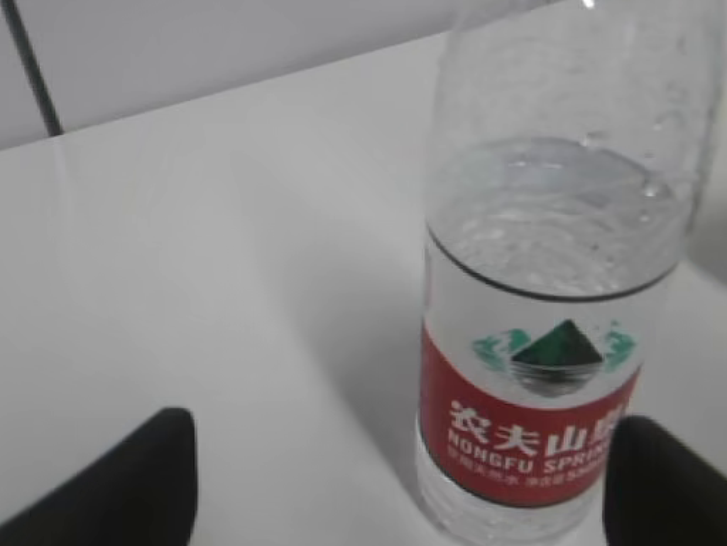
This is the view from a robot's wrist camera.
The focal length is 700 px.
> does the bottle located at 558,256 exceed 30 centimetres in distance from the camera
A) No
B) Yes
A) No
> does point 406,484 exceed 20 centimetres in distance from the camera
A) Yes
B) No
A) Yes
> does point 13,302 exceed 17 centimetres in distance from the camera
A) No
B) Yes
B) Yes
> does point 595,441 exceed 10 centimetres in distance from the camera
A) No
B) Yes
B) Yes
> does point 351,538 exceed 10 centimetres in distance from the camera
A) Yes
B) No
A) Yes
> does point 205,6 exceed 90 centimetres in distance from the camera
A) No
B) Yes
A) No
